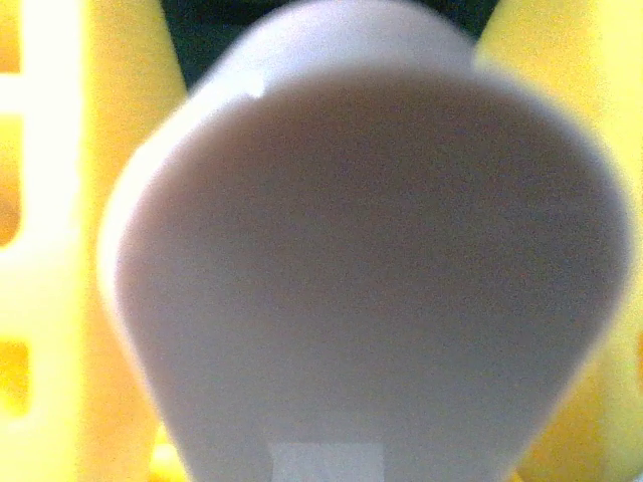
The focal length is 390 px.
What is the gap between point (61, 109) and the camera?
0.099ft

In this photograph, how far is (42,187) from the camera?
0.098ft

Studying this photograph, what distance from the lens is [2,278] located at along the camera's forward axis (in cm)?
2.9

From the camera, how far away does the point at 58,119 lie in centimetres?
3.0

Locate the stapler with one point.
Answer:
(362,282)
